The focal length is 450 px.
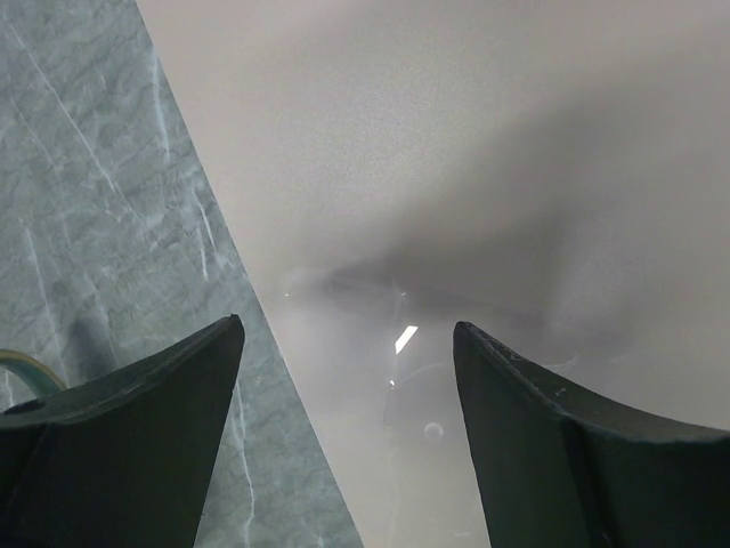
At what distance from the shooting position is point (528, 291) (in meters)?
0.174

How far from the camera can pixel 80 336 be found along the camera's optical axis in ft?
0.771

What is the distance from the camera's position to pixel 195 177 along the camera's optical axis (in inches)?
7.66

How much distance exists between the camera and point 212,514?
0.810 ft

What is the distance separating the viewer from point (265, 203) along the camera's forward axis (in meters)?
0.190

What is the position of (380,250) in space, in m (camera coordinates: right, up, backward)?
(0.007, 0.011, -0.184)

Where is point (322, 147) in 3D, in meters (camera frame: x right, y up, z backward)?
(-0.016, 0.051, -0.178)

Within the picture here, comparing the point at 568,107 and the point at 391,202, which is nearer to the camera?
the point at 568,107

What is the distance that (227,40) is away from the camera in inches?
6.92

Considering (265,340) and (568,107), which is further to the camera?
(265,340)

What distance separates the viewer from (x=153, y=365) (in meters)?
0.100

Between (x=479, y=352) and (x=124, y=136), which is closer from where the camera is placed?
(x=479, y=352)

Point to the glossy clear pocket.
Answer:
(434,435)

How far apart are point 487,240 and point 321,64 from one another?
0.093m

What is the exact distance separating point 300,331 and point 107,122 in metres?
0.127

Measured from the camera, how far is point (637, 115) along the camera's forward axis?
5.91 inches

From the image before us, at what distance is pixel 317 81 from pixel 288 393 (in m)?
0.139

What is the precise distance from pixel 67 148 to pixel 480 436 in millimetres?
216
